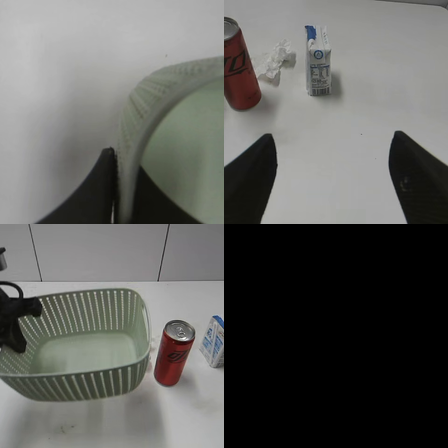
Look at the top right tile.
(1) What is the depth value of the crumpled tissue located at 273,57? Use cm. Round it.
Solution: Its depth is about 43 cm.
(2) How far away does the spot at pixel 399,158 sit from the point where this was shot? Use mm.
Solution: It's 107 mm away.
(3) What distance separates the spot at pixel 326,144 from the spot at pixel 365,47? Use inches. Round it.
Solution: roughly 10 in
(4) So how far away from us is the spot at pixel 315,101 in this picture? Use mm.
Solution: Approximately 400 mm.
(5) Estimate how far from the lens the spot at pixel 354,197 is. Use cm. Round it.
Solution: About 31 cm from the camera.
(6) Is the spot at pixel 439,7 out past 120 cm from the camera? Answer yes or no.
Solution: no
